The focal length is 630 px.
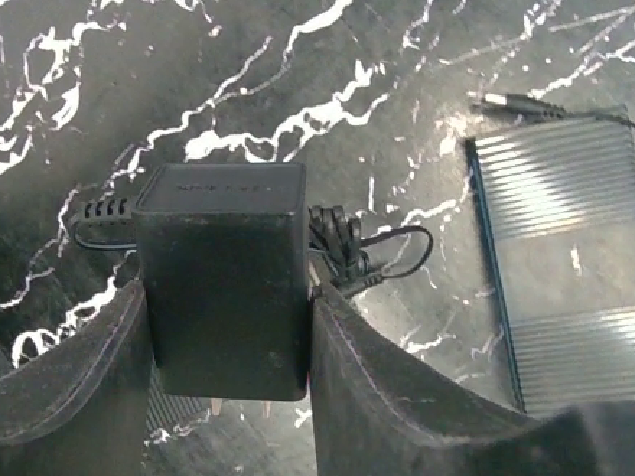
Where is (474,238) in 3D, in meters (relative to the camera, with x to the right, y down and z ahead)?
(0.078, 0.000, 0.330)

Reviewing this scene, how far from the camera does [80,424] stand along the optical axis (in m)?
0.070

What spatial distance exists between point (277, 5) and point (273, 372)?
0.251m

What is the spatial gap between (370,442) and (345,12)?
0.292m

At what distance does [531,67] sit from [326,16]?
10.6 centimetres

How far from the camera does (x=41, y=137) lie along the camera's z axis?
0.361 metres

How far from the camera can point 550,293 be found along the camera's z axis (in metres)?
0.302

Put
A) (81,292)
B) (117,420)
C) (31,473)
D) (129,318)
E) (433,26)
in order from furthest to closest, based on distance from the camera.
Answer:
(81,292)
(433,26)
(129,318)
(117,420)
(31,473)

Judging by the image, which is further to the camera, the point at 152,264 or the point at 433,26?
the point at 433,26

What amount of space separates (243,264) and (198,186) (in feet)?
0.065

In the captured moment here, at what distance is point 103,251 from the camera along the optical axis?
36.1 cm

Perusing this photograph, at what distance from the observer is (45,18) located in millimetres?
353

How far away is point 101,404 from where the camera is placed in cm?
8.1

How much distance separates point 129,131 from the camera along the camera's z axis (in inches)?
13.85

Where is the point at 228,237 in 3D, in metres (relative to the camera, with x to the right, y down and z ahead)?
(-0.017, 0.000, 0.120)

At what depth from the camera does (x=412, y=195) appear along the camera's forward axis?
0.332 metres

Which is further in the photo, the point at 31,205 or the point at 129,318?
the point at 31,205

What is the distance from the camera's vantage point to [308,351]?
0.132m

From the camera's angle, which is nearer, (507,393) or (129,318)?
(129,318)

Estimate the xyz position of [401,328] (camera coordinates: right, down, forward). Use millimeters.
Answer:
(43, 47, 339)

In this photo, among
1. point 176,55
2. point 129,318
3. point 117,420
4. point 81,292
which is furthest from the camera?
point 81,292

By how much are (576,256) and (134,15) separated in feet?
0.864

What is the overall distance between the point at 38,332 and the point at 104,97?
151mm
